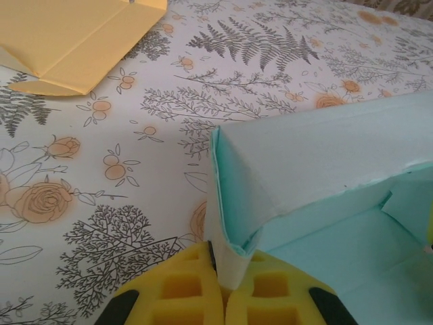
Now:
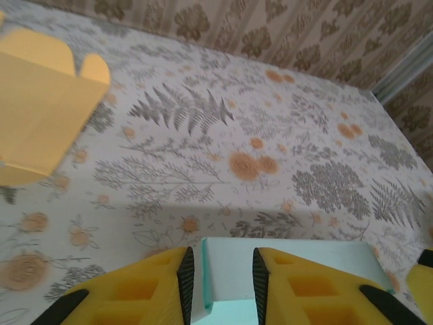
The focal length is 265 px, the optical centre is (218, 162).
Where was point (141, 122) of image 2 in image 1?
[202, 53]
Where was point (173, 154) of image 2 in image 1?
[241, 88]
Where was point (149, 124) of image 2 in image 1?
[212, 56]
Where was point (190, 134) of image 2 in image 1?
[263, 70]
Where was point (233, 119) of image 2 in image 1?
[317, 58]
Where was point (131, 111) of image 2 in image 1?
[191, 41]
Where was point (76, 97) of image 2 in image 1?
[127, 21]
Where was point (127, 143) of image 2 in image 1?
[184, 73]
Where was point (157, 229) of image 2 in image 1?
hidden
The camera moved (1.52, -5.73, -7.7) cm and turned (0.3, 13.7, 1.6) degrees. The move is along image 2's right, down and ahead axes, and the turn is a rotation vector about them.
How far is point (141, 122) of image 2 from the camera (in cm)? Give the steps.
In image 1: (202, 53)
Lens distortion: small
With the camera's turn undone = (202, 53) rotated by (-0.3, -13.7, -1.6) degrees = (133, 51)
Shift in y = 51 - 122 = -71 px
Pixels from centre = 51 - 162 = -111 px
Depth = (focal length * move down - pixels from centre * move ahead) / shift = (265 * (-5.73) - (-111) * (-7.7)) / (-71) = (-1518.45 - 854.7) / (-71) = -2373.15 / (-71) = 33.4 cm
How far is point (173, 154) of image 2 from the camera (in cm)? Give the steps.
In image 1: (241, 88)
Lens distortion: small
With the camera's turn undone = (241, 88) rotated by (-0.3, -13.7, -1.6) degrees = (175, 89)
Shift in y = 89 - 154 = -65 px
Pixels from centre = 89 - 162 = -73 px
Depth = (focal length * move down - pixels from centre * move ahead) / shift = (265 * (-5.73) - (-73) * (-7.7)) / (-65) = (-1518.45 - 562.1) / (-65) = -2080.55 / (-65) = 32.0 cm
